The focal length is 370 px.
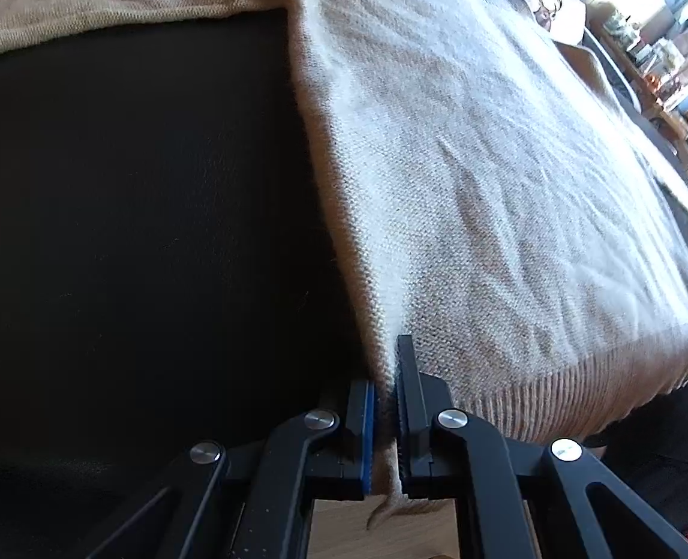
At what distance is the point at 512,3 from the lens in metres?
0.354

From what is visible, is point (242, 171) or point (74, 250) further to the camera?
point (242, 171)

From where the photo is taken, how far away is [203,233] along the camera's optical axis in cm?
13.0

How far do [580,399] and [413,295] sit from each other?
100 millimetres

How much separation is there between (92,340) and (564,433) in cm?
19.8

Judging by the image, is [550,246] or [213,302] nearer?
[213,302]

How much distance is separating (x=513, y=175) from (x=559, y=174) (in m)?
0.050

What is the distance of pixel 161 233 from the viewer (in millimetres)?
124

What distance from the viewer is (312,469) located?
0.235 feet

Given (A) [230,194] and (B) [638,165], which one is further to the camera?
(B) [638,165]

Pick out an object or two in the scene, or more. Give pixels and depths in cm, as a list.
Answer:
- pale beige knit sweater (475, 164): 16.9 cm

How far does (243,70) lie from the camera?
0.547ft

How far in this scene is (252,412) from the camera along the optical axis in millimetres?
114

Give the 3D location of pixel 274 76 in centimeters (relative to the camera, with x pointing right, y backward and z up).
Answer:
(-3.9, -17.2, 10.6)

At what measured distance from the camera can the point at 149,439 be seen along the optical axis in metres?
0.099

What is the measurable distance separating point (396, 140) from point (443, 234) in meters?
0.050

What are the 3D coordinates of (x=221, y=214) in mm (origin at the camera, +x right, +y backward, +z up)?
(-47, -135, 24)

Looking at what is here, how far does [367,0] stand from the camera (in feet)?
0.682
